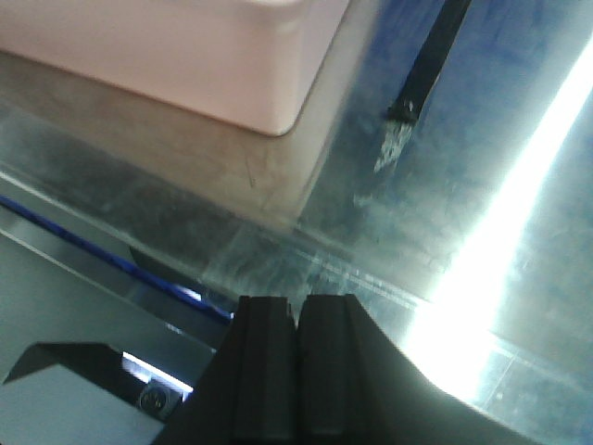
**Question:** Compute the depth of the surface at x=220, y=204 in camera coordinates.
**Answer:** Approximately 233 millimetres

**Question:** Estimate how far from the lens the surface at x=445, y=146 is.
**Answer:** Approximately 252 millimetres

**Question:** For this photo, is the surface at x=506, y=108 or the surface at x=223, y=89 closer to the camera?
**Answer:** The surface at x=223, y=89

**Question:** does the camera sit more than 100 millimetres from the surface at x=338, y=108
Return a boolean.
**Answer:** True

